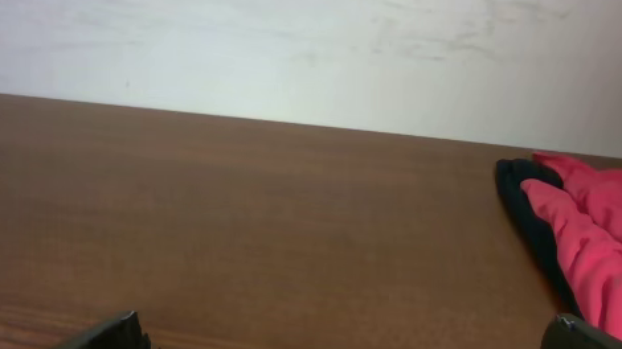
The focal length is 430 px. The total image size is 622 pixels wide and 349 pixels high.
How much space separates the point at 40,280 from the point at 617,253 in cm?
46.9

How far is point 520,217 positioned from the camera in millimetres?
423

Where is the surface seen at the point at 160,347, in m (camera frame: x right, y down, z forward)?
(-0.099, 0.115, 0.292)

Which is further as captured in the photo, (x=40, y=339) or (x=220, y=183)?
(x=220, y=183)

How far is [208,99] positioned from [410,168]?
1.015 ft

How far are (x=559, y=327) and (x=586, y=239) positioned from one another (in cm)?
32.1

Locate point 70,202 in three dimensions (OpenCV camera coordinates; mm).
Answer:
(-234, 28, 437)

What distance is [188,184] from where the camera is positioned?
0.48 metres

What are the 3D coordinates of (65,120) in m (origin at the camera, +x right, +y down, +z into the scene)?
(-0.332, -0.073, 0.606)

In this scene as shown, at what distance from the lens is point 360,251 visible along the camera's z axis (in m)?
0.39

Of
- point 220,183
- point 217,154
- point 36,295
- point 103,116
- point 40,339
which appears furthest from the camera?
point 103,116

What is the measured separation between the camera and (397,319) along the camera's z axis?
0.32 metres

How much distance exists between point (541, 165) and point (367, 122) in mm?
241

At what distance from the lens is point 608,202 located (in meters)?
0.43

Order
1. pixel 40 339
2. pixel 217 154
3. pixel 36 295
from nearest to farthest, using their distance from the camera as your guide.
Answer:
pixel 40 339 < pixel 36 295 < pixel 217 154

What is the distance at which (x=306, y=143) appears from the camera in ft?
1.91

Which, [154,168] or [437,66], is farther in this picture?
[437,66]

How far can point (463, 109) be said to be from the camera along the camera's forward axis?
0.59 m

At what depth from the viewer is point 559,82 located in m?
0.56

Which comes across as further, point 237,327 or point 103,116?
point 103,116

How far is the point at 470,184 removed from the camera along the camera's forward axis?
50.3 centimetres

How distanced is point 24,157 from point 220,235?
27.6 cm

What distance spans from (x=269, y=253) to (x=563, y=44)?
1.508 ft
